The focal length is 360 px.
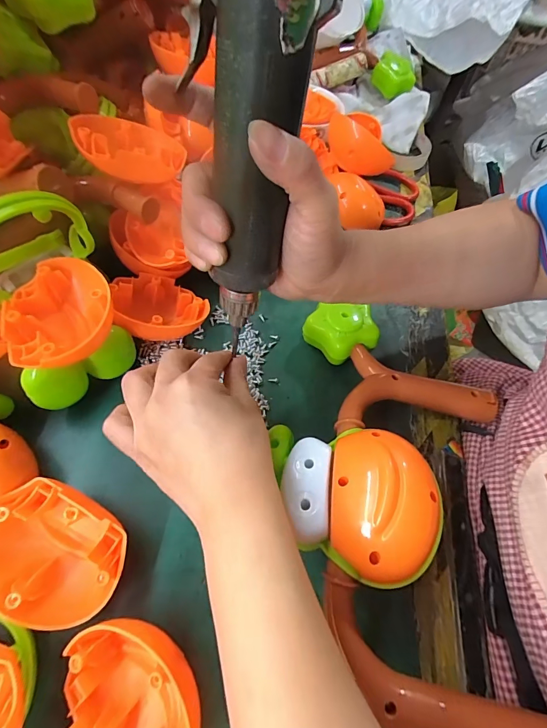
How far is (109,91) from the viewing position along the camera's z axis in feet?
1.192

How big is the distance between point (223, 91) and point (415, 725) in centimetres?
32.8

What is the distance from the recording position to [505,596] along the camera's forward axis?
0.243m

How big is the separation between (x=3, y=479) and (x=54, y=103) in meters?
0.301

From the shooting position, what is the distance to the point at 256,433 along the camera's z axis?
0.217m

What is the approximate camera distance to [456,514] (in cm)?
29.2

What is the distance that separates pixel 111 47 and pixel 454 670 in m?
0.606

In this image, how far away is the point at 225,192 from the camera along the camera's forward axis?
16.8 cm

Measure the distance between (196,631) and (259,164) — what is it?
0.291 metres

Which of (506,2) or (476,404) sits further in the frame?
(506,2)

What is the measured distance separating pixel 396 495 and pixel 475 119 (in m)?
1.168

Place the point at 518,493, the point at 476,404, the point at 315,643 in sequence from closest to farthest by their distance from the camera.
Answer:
1. the point at 315,643
2. the point at 518,493
3. the point at 476,404

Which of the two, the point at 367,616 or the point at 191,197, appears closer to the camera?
the point at 191,197

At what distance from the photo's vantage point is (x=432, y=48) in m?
0.603

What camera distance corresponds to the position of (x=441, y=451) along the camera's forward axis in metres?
0.316

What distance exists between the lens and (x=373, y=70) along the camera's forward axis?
561mm

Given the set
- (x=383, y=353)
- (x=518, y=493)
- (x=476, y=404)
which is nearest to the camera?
(x=518, y=493)

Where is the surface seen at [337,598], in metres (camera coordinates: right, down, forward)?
(0.039, 0.139, 0.226)

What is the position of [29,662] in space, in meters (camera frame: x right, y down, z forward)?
(-0.148, 0.180, 0.236)

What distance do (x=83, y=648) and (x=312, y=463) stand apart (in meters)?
0.168

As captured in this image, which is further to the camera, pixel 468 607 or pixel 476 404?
pixel 476 404

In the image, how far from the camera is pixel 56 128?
0.306 m

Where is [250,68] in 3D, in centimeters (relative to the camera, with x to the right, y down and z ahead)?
(-0.9, -11.7, 13.6)
